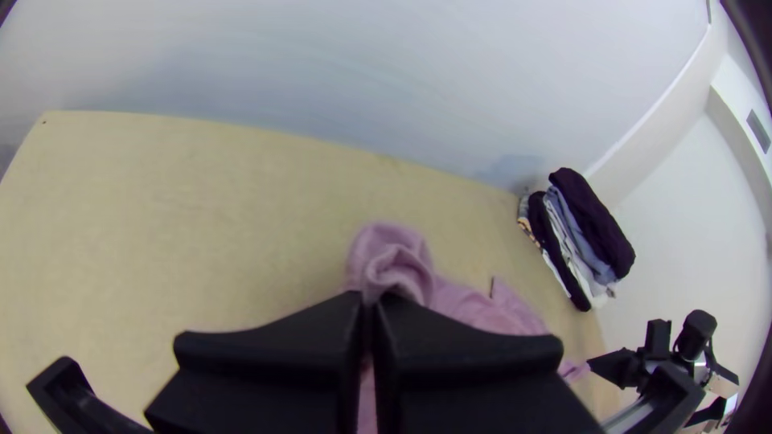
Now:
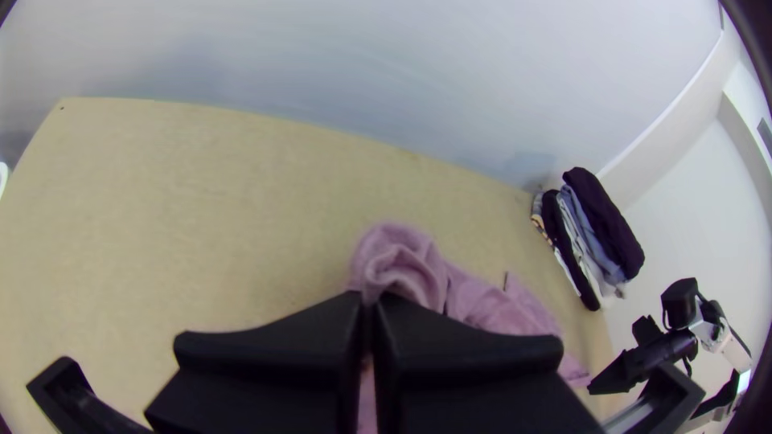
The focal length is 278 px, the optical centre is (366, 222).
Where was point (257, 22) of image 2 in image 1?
[238, 34]
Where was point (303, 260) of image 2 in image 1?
[284, 270]
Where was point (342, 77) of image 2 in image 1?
[324, 86]
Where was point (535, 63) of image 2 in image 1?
[517, 65]
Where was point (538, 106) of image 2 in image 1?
[522, 109]
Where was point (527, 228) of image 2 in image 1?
[513, 231]
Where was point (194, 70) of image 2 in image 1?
[178, 82]
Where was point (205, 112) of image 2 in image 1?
[188, 124]
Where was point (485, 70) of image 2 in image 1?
[466, 74]
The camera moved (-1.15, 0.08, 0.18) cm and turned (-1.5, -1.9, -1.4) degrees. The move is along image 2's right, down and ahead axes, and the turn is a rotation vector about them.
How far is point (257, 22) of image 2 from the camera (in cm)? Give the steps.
In image 1: (238, 34)
Lens distortion: too large to triangulate
Depth ≈ 28.8 cm
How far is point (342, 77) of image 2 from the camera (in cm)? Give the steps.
In image 1: (324, 86)
Lens distortion: too large to triangulate
Depth ≈ 40.2 cm
